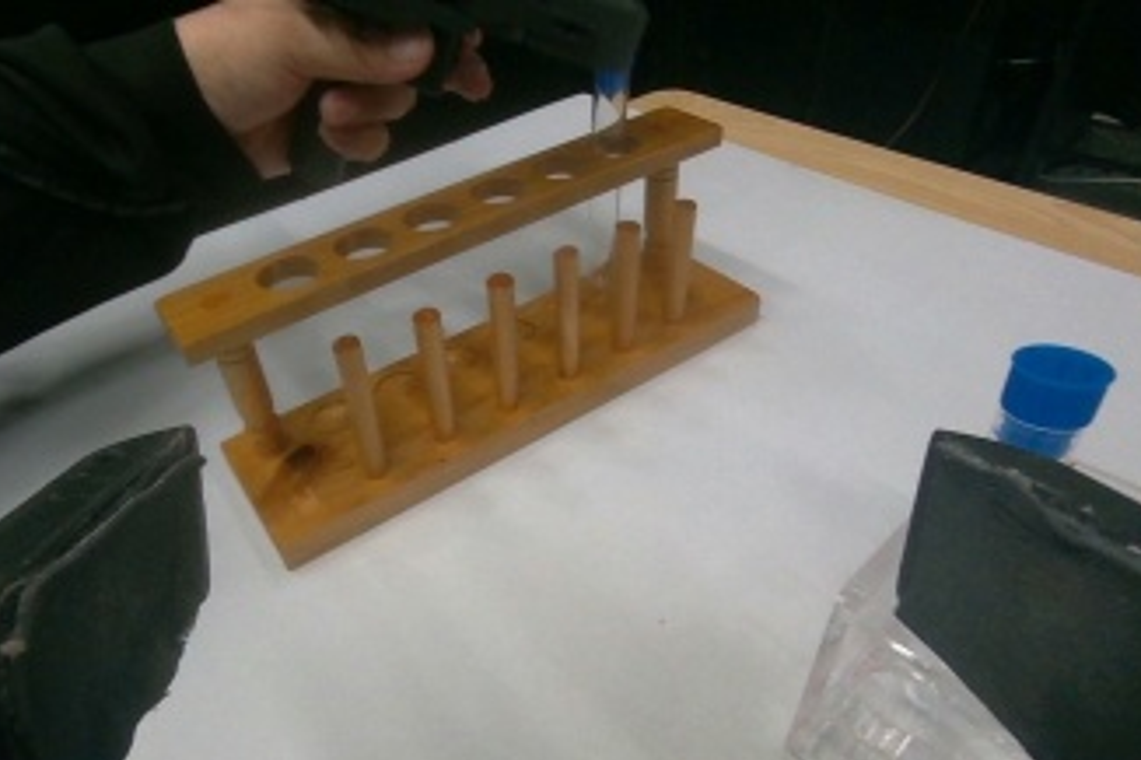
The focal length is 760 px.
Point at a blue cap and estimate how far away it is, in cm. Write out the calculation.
Location: (1062, 376)
Opposite edges: (1046, 428), (1068, 347)
Span in pixels = √((1068 − 1046)² + (428 − 347)²) = 84 px
Physical span ≈ 1.7 cm
Depth = focal length × physical span ÷ span in pixels = 760 × 1.7 ÷ 84 = 15.4 cm
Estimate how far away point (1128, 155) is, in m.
1.66
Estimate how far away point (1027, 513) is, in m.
0.07
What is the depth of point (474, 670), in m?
0.24
